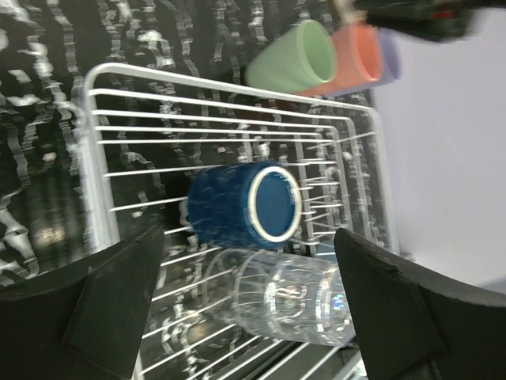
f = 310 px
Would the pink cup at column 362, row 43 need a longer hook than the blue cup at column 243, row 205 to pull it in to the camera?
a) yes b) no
a

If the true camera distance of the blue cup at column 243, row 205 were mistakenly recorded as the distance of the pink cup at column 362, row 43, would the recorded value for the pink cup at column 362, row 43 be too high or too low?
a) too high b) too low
b

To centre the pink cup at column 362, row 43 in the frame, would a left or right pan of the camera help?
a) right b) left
a

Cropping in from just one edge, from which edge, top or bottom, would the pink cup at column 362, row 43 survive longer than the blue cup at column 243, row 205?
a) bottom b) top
a

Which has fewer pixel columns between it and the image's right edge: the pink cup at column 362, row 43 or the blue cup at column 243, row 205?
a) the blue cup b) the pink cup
b

